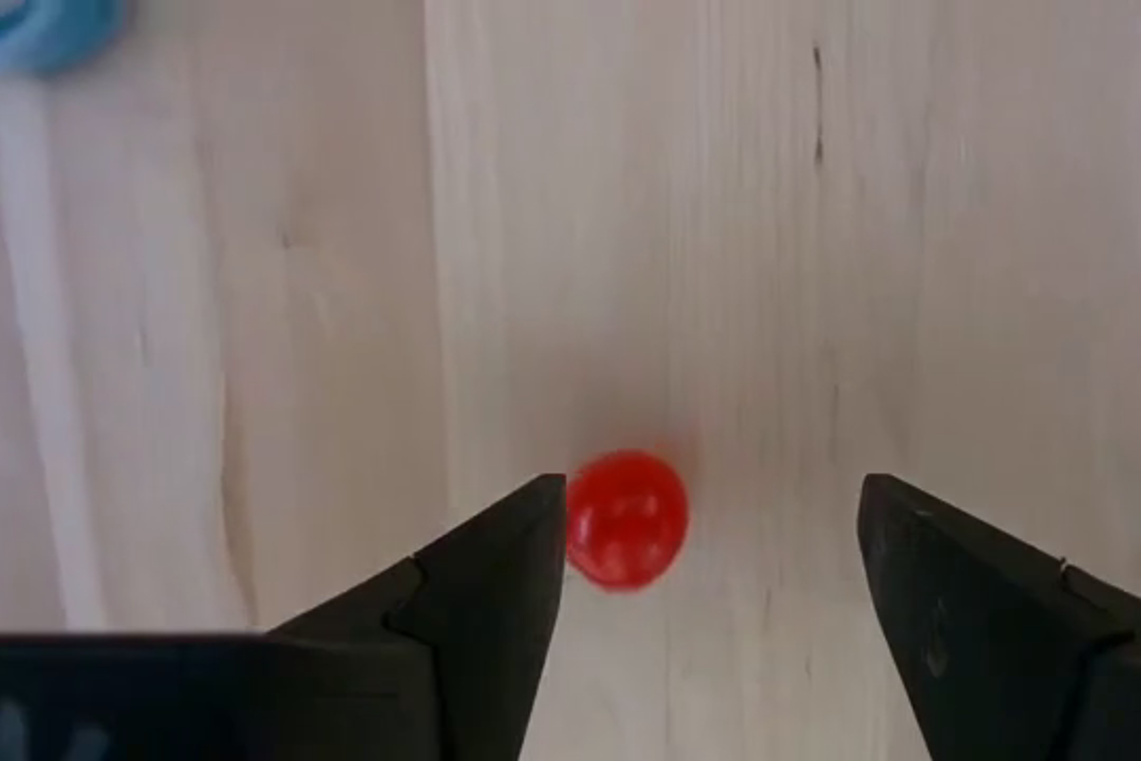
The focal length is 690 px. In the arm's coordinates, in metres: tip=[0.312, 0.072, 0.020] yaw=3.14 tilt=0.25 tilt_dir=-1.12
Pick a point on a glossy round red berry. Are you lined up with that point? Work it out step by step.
Glossy round red berry: pixel (624, 518)
Where the gripper would land: (723, 473)
Error right in the picture ≈ -0.017 m
Error up in the picture ≈ -0.004 m
Picture right, in the arm's axes = (cos(yaw), sin(yaw)) = (cos(3.14), sin(3.14)) = (-1.000, 0.002)
Picture up, in the arm's axes = (-sin(yaw), cos(yaw)) = (-0.002, -1.000)
Move = error right * picture right + error up * picture up = -0.017 * (-1.000, 0.002) + (-0.004) * (-0.002, -1.000) = (0.017, 0.004) m
New position = tip + move = (0.312, 0.072) + (0.017, 0.004) = (0.329, 0.076) m
Length of the move = sqrt(0.017^2 + 0.004^2) = 0.017 m
Lined up (within 0.02 m)? 0.017 < 0.02, so yes
